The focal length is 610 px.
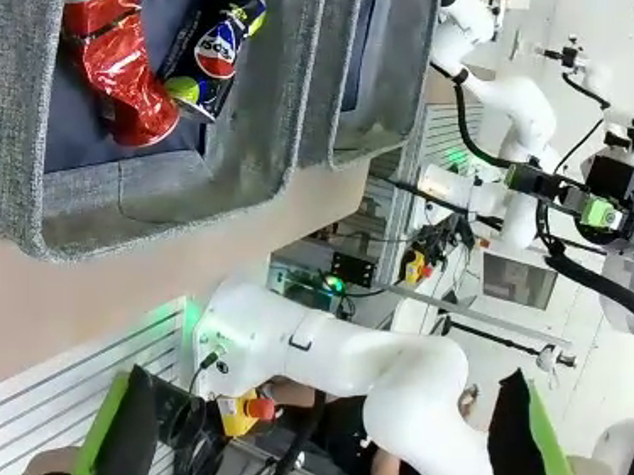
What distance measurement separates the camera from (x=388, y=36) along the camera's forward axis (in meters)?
0.826

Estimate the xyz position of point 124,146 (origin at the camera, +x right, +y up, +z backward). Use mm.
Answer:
(-136, 65, -419)

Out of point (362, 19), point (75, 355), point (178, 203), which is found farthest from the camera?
point (362, 19)

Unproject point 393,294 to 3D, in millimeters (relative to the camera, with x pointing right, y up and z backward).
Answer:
(261, -196, -2095)

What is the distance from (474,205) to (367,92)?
1318mm

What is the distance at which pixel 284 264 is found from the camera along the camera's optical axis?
265.9 centimetres

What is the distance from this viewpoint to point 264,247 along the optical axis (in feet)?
2.406

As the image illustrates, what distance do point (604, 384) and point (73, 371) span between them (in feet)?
11.144

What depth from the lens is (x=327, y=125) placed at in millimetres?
598

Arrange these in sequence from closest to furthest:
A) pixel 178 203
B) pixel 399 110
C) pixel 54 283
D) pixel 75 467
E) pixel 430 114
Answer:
pixel 75 467 → pixel 54 283 → pixel 178 203 → pixel 399 110 → pixel 430 114

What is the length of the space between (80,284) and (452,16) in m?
1.154

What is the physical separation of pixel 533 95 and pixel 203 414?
3.643 feet

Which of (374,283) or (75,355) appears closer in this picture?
(75,355)

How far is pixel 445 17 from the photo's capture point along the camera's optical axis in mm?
1376

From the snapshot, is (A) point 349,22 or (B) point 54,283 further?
(A) point 349,22

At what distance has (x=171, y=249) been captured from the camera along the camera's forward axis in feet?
1.842

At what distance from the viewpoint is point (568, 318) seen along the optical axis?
3334 mm

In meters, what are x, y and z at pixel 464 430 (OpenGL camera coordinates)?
(0.196, -0.254, -0.773)

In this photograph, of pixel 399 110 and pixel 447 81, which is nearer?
pixel 399 110

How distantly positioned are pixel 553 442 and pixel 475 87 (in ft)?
4.910

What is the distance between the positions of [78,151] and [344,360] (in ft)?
1.783

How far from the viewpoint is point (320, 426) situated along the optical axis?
8.811 feet

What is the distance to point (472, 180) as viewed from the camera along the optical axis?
2.080m
